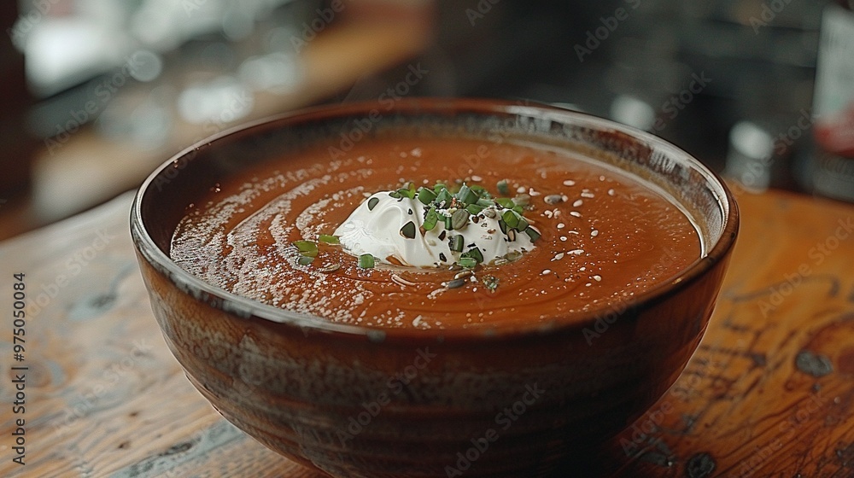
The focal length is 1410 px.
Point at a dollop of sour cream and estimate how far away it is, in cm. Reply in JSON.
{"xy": [419, 242], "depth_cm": 38.6}
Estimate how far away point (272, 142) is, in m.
0.459
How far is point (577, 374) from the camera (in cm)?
33.5
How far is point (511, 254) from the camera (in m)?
0.388
